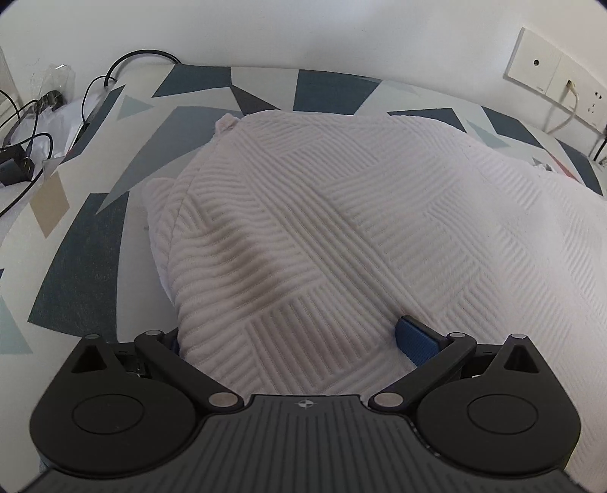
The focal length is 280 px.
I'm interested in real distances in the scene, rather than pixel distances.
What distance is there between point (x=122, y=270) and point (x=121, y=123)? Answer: About 20.9cm
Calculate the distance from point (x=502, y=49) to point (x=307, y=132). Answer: About 32.5cm
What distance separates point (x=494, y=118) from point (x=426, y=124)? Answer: About 17.9cm
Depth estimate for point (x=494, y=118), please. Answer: About 30.5cm
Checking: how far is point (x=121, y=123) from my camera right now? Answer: About 25.9cm
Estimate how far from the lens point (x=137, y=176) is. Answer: About 21.3cm
